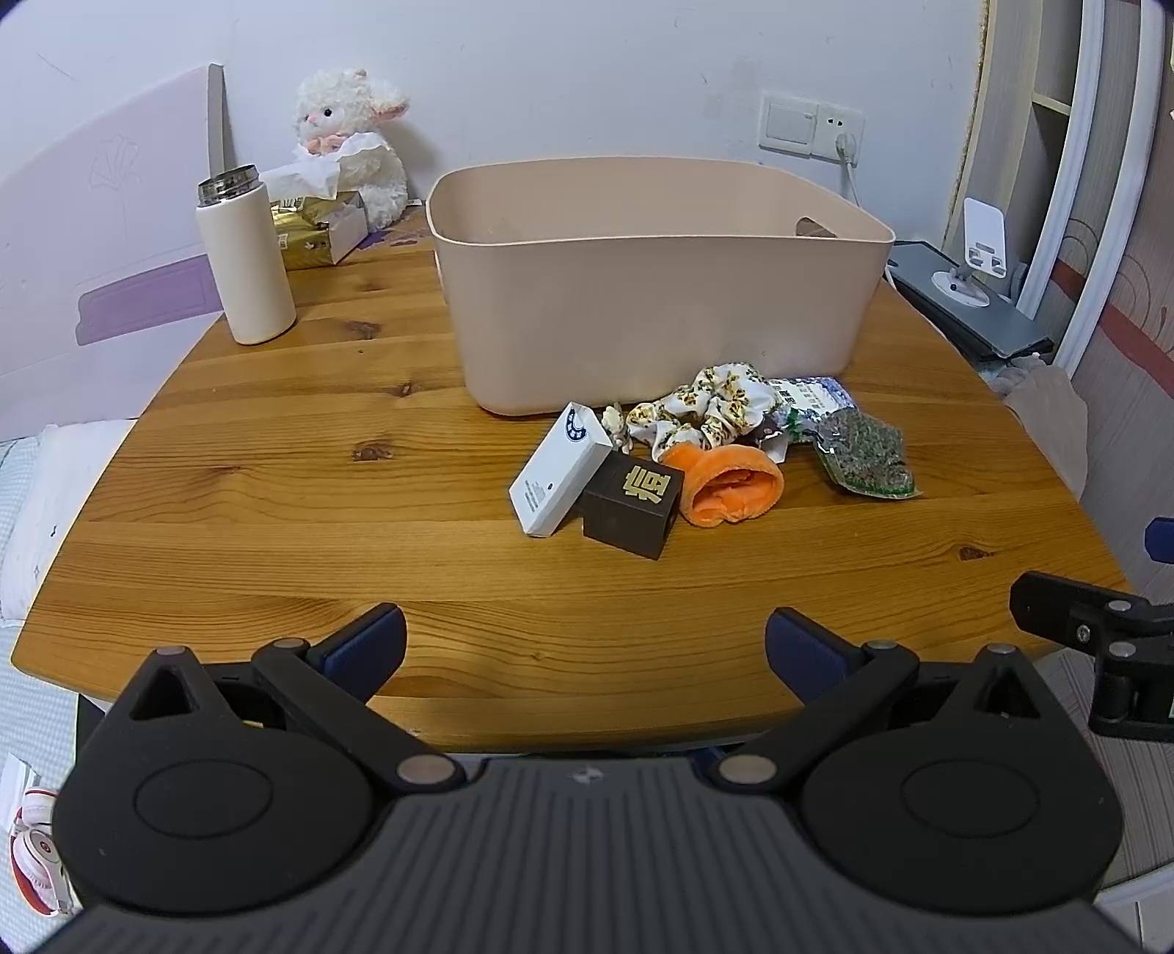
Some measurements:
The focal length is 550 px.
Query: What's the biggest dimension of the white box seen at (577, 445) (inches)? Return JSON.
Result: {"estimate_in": 2.5}
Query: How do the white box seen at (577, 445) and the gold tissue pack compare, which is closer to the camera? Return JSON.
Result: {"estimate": "white box"}
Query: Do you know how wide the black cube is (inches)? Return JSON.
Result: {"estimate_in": 1.6}
